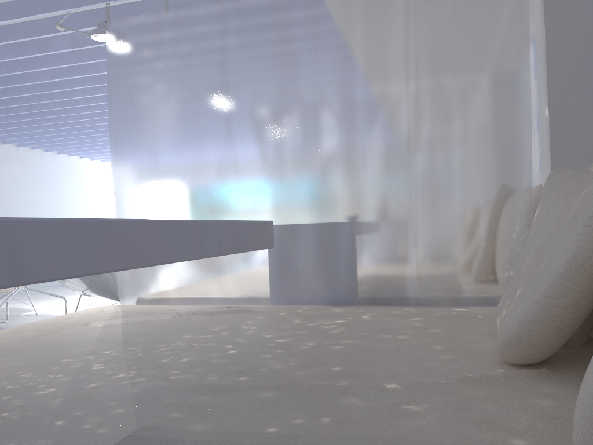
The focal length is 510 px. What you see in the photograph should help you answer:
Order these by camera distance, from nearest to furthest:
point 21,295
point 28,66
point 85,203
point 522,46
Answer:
point 522,46 → point 28,66 → point 21,295 → point 85,203

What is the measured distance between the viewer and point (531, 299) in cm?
107

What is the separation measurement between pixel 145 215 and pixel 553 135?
1.88 meters

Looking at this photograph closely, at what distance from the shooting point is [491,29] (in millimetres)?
2136

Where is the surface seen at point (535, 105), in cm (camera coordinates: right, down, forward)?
(156, -76, 334)

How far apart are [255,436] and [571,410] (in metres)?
0.53

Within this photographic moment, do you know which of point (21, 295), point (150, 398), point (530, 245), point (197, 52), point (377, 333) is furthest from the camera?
point (21, 295)

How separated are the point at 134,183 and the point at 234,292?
2.51 ft

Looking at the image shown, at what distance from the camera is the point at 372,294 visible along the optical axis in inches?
90.0

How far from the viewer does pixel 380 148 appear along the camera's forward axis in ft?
7.35

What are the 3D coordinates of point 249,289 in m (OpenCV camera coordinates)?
(-0.22, 0.31, 2.38)

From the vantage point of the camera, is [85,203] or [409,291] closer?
[409,291]

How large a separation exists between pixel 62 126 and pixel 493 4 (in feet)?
24.6

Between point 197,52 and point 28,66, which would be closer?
point 197,52

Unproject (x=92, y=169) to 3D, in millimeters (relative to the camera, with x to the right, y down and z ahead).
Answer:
(-4628, -1205, 11676)

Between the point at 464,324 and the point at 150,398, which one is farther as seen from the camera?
the point at 464,324

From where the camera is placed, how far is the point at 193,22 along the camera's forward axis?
8.26 ft

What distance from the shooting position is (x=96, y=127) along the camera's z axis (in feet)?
27.3

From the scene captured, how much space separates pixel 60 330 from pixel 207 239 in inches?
46.2

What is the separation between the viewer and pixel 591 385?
619 mm

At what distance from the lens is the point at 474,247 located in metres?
2.16

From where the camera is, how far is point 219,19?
96.3 inches

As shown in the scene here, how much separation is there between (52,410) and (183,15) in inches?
81.9
